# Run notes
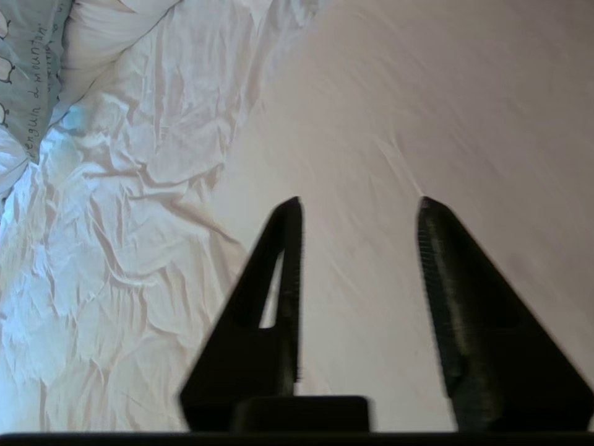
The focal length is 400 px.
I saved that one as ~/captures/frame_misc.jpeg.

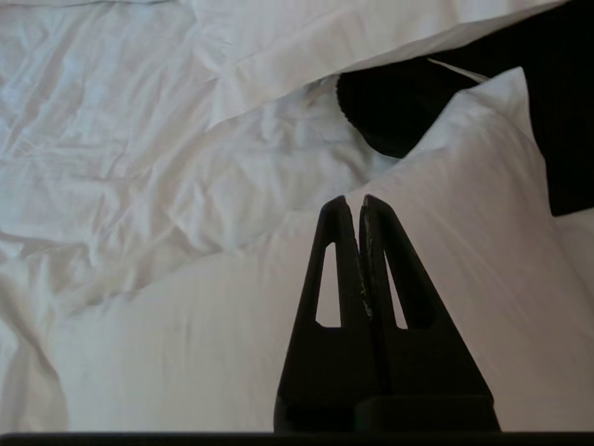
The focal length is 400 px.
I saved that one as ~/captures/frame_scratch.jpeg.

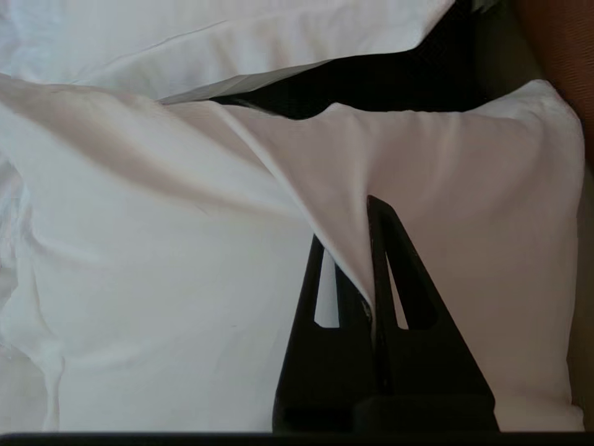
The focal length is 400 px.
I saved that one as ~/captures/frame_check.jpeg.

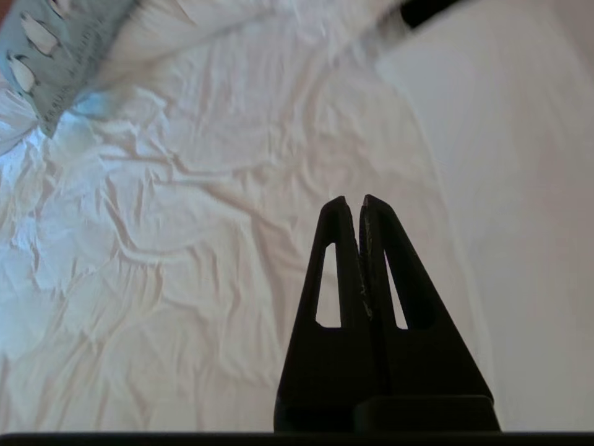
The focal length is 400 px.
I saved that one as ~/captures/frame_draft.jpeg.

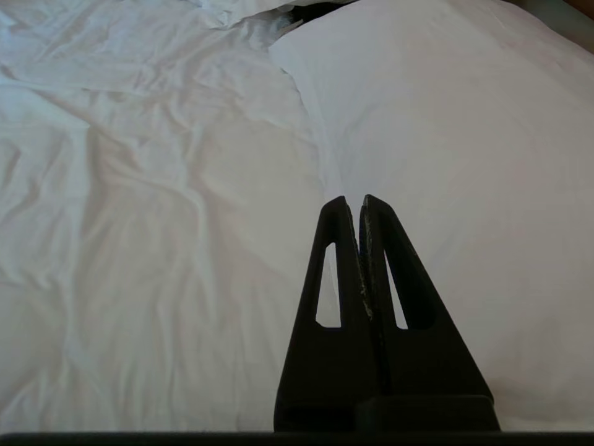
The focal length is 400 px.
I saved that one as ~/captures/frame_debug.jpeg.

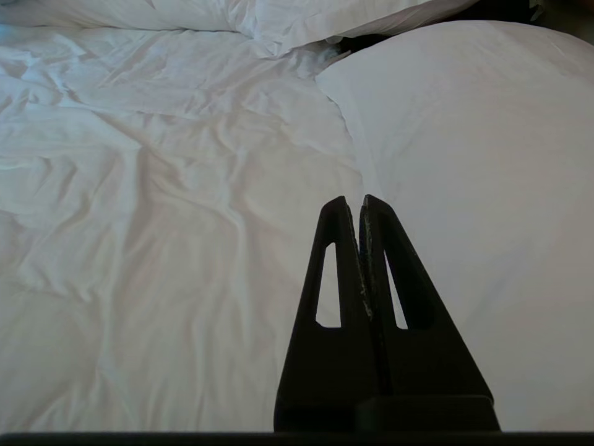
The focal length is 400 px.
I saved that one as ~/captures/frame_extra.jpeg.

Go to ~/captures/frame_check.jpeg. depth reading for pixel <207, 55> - 41 cm.
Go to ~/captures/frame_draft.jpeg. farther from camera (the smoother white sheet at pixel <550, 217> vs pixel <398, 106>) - Pixel <398, 106>.
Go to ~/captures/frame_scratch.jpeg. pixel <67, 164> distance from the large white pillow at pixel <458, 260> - 55 cm.
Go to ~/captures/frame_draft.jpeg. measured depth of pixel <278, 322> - 63 cm.
